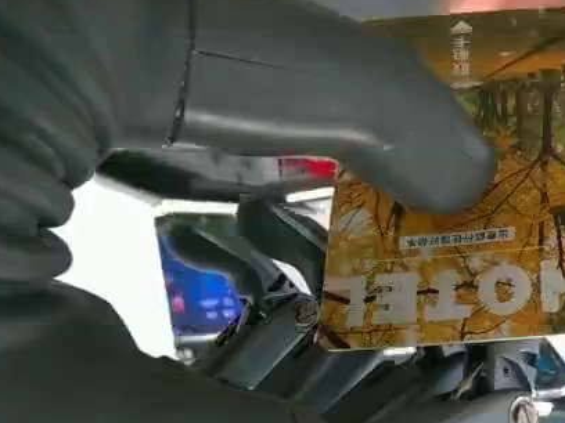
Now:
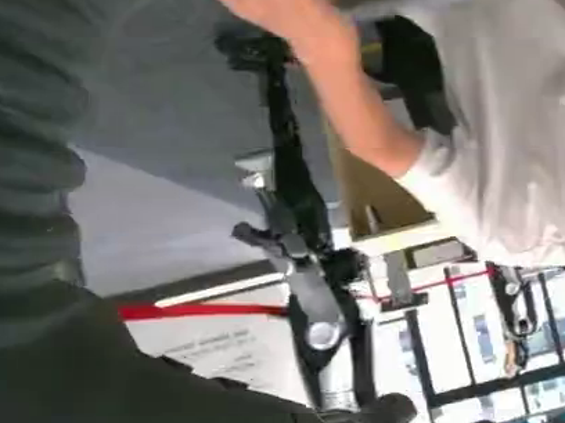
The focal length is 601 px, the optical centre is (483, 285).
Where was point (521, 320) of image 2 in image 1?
out of view
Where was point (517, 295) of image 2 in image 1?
out of view
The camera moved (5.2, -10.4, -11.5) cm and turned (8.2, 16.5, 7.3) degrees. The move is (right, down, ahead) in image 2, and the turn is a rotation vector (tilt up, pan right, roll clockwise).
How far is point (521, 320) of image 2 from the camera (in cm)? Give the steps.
Match in image 1: out of view, so can't triangulate
Depth ≈ 430.3 cm
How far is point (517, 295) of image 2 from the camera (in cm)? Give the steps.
Match in image 1: out of view, so can't triangulate
Depth ≈ 431.8 cm
